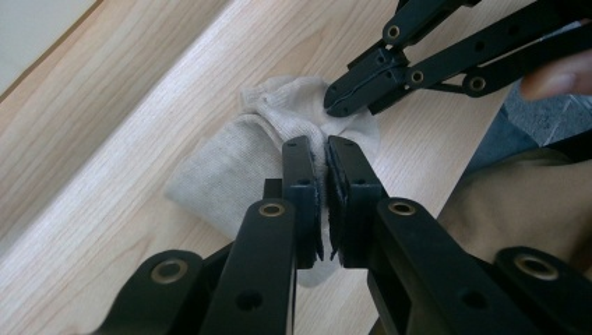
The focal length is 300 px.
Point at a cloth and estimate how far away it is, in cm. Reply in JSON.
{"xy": [214, 186], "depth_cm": 12.9}
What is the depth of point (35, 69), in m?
0.138
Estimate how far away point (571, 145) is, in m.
0.284
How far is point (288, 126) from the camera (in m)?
0.106
